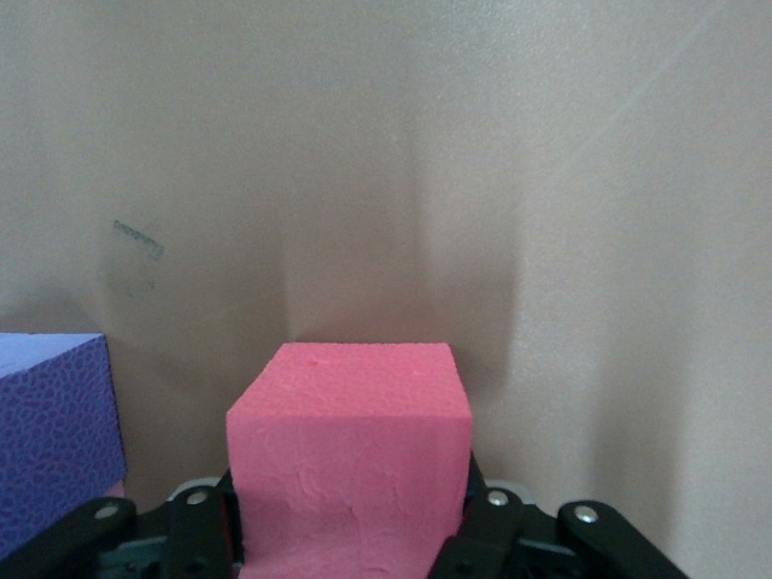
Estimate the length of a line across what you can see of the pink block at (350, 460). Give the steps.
Physical span: about 5.8 cm
Edge pixels: (230, 460), (468, 460)
Span in the image = 468 - 230 = 238 px
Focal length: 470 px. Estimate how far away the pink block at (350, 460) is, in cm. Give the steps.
Distance = focal length * physical span / span in the image = 470 * 5.8 / 238 = 11.5 cm
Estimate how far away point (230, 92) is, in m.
0.15
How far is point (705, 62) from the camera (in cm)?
14.2
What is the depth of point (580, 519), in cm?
10.4
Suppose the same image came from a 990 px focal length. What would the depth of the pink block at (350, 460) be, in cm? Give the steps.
Distance = focal length * physical span / span in the image = 990 * 5.8 / 238 = 24.1 cm
